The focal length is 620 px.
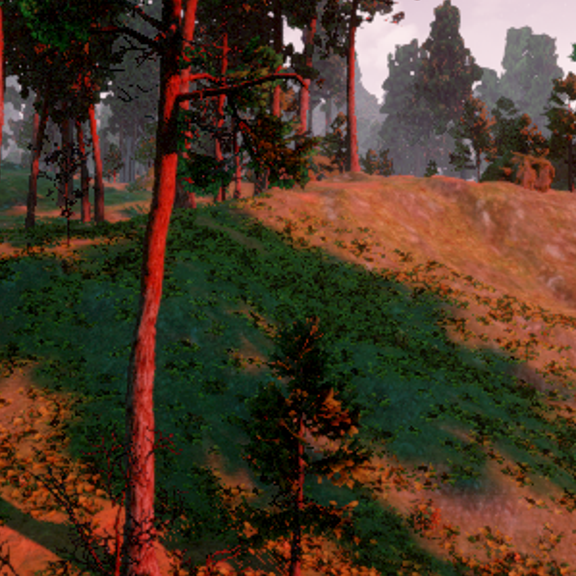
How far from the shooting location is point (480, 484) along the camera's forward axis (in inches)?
912

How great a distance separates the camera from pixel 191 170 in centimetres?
1427

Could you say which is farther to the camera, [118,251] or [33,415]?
[118,251]

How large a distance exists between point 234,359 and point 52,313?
7.29 m

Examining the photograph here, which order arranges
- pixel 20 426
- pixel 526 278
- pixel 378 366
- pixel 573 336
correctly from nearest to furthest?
pixel 20 426 → pixel 378 366 → pixel 573 336 → pixel 526 278

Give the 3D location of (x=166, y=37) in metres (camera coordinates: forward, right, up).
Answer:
(10.08, -2.12, 4.40)

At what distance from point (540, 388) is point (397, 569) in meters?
13.7

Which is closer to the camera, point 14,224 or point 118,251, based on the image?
point 118,251

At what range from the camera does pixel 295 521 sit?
52.2ft

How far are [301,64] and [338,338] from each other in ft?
120

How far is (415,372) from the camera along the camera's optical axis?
89.5 feet

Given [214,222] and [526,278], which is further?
[526,278]

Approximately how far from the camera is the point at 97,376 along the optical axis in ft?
68.6

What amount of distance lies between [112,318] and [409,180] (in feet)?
105

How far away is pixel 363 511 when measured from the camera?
21.2 m

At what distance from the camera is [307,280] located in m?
32.7

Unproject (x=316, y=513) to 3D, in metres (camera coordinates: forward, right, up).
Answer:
(15.09, 0.47, -4.86)

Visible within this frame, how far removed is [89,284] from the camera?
25.4 metres

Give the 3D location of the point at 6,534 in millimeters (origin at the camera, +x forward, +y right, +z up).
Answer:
(14860, -6767, -5779)

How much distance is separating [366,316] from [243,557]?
1659 centimetres

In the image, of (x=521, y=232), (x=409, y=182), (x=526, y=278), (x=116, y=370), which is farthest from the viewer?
(x=409, y=182)

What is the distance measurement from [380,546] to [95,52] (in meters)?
34.0

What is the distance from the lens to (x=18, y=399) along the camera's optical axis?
767 inches
